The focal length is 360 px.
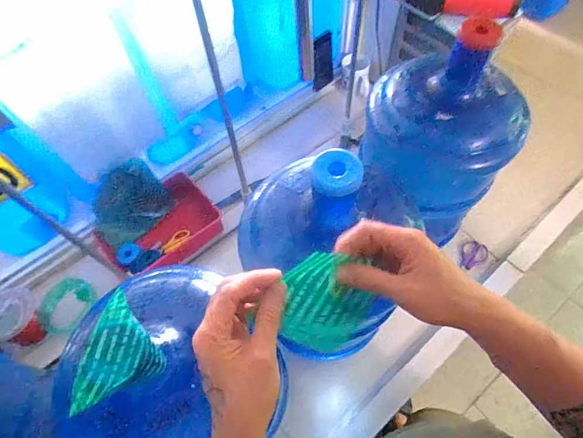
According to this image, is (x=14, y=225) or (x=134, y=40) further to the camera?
(x=14, y=225)

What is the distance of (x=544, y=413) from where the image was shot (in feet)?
1.065

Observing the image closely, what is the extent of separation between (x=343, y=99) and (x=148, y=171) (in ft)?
1.935

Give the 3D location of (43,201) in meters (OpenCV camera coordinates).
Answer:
(-0.583, -0.042, 0.839)

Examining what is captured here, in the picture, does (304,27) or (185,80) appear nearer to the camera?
(185,80)

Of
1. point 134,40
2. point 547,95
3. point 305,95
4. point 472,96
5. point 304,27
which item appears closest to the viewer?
point 472,96

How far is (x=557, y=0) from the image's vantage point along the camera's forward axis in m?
1.226

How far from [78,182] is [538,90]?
1823 millimetres

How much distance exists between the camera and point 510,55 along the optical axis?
1.560 m

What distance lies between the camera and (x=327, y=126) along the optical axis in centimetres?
104.6

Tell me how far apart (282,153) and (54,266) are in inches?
25.17

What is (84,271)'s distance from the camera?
2.791 ft

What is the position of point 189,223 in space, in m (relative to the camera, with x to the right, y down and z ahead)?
(-0.269, 0.012, 0.945)

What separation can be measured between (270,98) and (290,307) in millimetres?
835

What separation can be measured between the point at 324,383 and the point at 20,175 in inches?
28.63

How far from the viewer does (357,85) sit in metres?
1.036

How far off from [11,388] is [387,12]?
1146 mm

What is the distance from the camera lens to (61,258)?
0.832 meters

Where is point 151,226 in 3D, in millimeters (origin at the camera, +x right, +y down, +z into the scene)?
(-347, 18, 887)

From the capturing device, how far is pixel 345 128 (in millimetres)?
905

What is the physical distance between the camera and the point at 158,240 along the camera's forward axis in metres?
0.899

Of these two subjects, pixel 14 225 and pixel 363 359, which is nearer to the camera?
pixel 363 359

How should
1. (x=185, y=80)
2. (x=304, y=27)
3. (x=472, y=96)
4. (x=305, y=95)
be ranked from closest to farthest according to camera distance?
(x=472, y=96)
(x=185, y=80)
(x=304, y=27)
(x=305, y=95)
